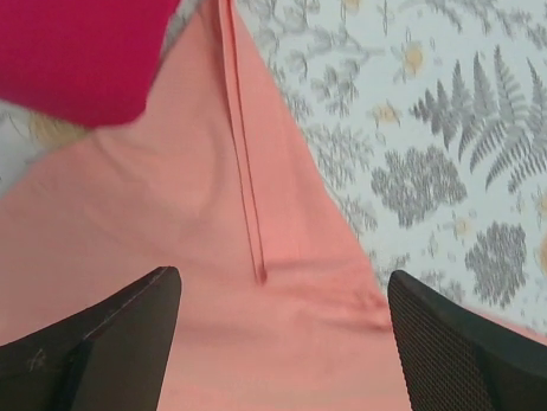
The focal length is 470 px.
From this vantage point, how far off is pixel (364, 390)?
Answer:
305 millimetres
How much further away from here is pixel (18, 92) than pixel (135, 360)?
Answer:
118 millimetres
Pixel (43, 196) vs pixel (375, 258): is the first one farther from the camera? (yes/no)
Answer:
No
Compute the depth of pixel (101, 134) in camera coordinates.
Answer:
255 millimetres
